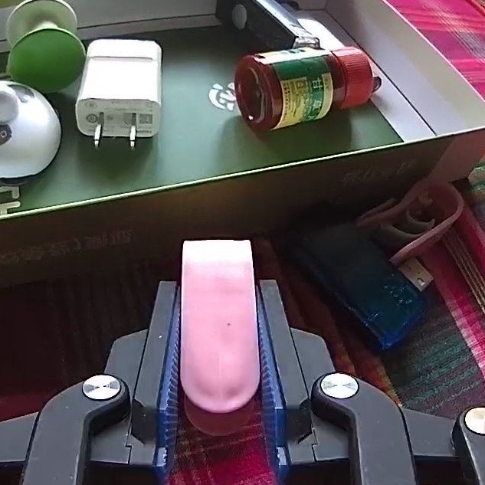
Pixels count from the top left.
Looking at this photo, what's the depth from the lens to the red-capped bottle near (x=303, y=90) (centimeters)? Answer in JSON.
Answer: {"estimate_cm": 18.0}
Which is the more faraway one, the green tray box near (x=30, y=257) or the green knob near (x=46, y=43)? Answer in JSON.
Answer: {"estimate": "green knob"}
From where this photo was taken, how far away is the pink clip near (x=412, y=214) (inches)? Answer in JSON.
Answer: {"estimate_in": 6.5}
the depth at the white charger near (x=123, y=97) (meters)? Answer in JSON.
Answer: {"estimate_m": 0.172}
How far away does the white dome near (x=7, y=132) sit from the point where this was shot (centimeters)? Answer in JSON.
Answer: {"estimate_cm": 15.5}
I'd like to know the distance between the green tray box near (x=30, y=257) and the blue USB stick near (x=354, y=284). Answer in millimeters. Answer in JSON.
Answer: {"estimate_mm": 98}
